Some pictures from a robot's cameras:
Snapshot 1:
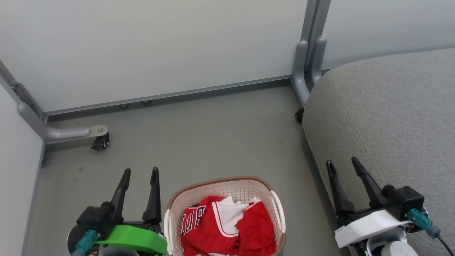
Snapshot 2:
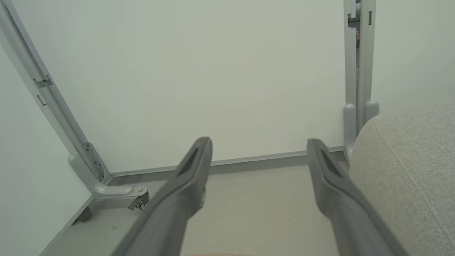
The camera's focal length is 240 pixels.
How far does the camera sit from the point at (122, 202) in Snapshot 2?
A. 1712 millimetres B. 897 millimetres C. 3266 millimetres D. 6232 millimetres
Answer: B. 897 millimetres
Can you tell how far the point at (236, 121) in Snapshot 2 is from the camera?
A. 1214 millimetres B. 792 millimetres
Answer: B. 792 millimetres
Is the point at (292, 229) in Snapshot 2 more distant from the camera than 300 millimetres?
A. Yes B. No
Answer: A. Yes
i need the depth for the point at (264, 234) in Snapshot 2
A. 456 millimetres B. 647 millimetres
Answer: B. 647 millimetres
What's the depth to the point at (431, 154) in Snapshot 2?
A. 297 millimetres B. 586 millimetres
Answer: A. 297 millimetres
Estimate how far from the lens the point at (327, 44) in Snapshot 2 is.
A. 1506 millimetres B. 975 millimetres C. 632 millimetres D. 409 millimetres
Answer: C. 632 millimetres
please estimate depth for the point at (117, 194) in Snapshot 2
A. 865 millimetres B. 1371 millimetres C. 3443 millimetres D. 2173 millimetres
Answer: A. 865 millimetres
